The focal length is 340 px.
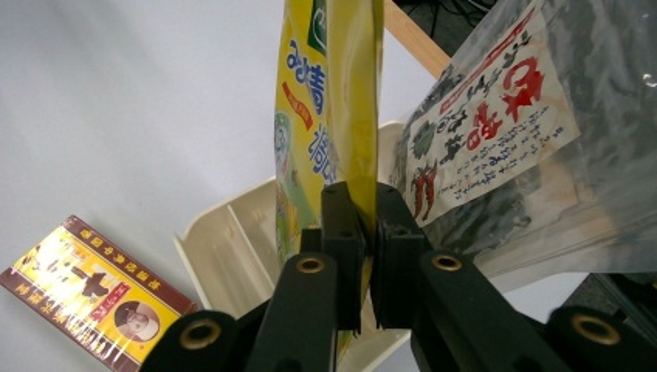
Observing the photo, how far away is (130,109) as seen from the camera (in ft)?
1.07

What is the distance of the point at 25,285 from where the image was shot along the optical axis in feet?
0.74

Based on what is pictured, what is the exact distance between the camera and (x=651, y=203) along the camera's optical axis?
0.10 meters

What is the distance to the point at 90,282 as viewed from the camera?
233mm

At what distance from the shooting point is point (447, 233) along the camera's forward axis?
0.579ft

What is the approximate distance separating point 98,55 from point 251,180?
8.40 inches

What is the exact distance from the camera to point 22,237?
0.26m

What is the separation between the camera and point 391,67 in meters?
0.43

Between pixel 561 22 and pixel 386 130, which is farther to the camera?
pixel 386 130

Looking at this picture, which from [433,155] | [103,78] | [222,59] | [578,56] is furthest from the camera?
[222,59]

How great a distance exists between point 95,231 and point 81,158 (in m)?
0.09

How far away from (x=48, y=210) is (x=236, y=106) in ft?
0.61

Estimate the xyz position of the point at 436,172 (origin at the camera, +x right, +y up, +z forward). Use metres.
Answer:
(0.066, 0.008, 0.207)

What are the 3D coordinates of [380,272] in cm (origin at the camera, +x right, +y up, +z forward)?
(1.2, -2.0, 7.9)

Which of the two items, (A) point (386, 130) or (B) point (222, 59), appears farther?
(B) point (222, 59)

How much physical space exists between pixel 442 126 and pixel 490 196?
0.07 meters

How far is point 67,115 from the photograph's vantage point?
0.31 metres
